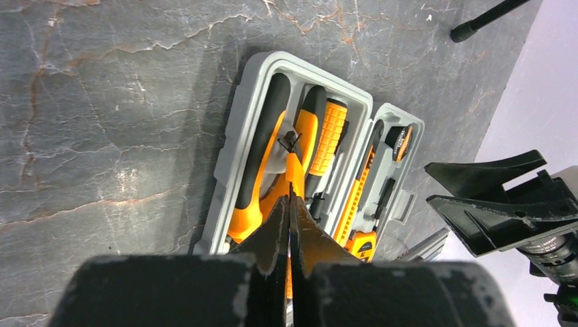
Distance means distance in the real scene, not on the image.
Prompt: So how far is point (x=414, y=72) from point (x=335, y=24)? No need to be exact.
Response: 15 centimetres

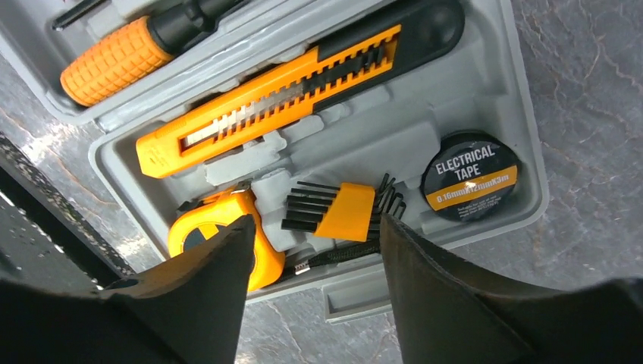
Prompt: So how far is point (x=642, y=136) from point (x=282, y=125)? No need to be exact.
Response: 17 centimetres

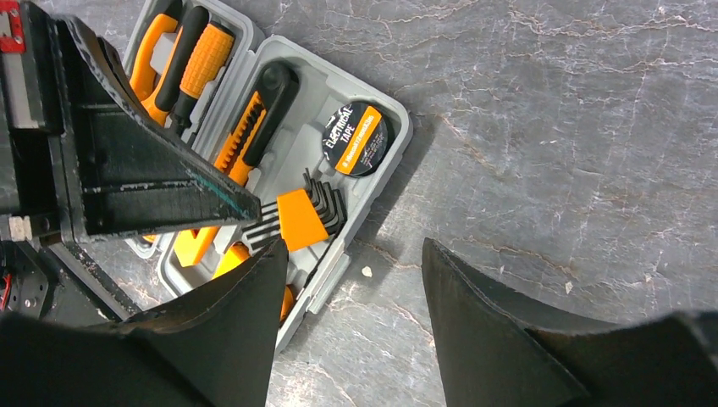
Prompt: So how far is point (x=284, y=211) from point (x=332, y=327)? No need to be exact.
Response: 8 centimetres

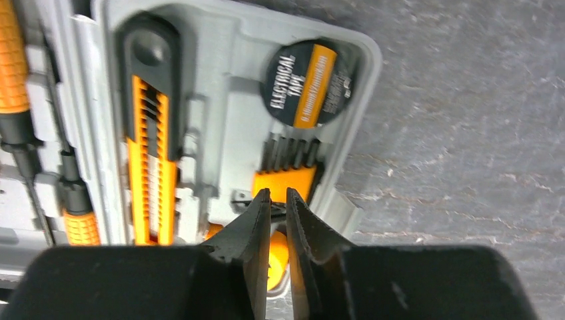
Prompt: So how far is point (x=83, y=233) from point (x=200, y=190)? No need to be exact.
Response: 8 centimetres

